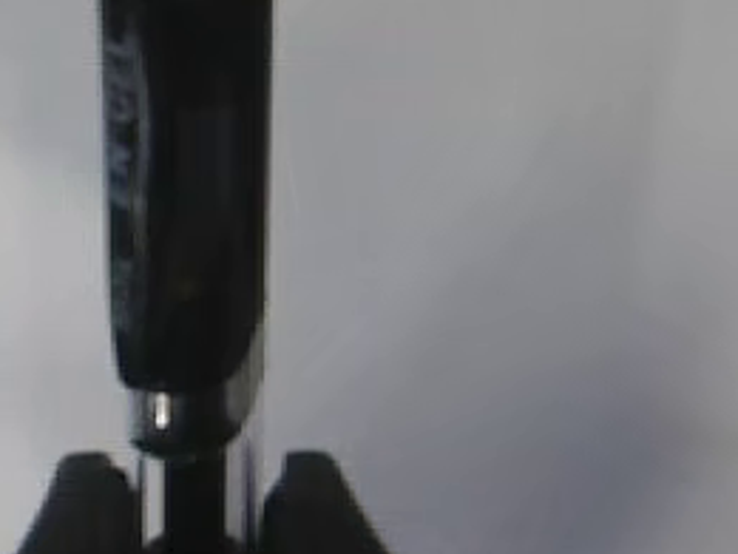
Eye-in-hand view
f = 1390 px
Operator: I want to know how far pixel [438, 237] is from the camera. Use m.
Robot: 0.174
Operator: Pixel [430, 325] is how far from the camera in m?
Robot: 0.176
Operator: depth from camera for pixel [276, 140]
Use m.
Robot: 0.171
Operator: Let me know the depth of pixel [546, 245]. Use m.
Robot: 0.176
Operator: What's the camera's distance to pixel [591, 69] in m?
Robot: 0.174
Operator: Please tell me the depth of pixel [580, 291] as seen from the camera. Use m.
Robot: 0.177
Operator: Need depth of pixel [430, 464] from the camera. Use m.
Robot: 0.178
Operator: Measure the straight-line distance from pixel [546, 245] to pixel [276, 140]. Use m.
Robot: 0.036
